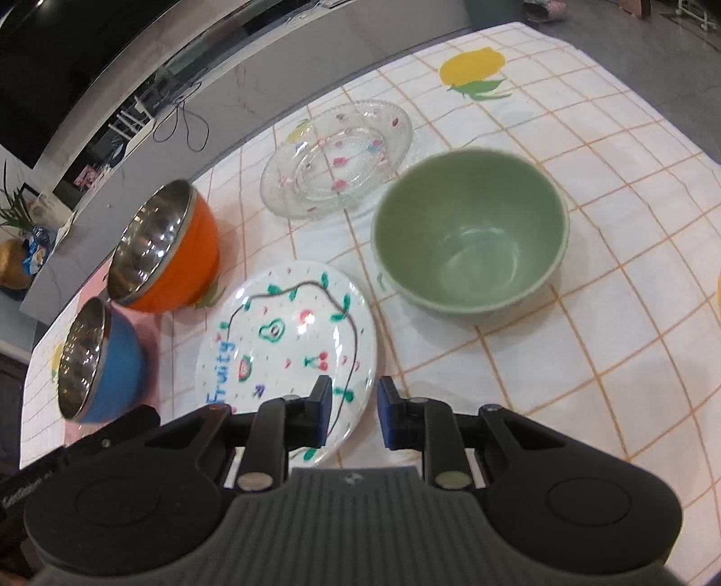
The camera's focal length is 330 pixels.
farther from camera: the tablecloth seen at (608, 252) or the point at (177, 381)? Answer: point at (177, 381)
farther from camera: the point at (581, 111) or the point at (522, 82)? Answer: point at (522, 82)
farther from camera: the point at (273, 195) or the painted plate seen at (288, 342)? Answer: point at (273, 195)
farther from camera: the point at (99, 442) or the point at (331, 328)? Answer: point at (331, 328)
